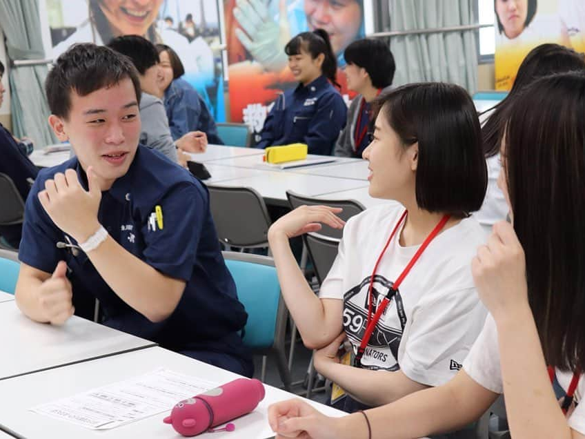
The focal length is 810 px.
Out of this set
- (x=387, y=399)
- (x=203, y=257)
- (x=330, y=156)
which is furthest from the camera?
(x=330, y=156)

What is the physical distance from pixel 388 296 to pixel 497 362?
0.44m

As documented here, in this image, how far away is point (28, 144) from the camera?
5.61m

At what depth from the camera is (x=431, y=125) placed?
1743 millimetres

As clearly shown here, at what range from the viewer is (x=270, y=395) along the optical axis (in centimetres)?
143

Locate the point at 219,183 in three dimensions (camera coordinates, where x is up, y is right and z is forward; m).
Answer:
(0.17, -0.35, 3.88)

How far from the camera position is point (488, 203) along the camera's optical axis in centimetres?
280

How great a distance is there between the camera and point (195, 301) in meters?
2.08

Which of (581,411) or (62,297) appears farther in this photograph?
(62,297)

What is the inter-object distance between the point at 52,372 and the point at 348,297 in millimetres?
669

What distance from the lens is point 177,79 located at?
246 inches

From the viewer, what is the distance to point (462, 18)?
20.8 ft

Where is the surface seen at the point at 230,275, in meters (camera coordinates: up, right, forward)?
(-0.15, -0.17, 2.16)

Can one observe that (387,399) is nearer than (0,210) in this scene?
Yes

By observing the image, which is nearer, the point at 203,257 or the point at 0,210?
the point at 203,257

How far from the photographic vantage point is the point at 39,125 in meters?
7.71

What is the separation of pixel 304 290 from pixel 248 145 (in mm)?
4228

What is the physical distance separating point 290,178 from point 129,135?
2.12m

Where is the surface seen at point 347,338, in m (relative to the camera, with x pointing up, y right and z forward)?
(-0.28, 0.13, 1.90)

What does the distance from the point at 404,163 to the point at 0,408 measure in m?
0.96

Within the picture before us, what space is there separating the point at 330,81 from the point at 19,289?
400 centimetres

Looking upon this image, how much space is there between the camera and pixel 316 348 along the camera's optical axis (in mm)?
1912

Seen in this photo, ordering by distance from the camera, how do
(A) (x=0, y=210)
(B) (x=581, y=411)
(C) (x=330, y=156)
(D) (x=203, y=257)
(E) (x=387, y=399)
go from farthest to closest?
(C) (x=330, y=156) > (A) (x=0, y=210) > (D) (x=203, y=257) > (E) (x=387, y=399) > (B) (x=581, y=411)
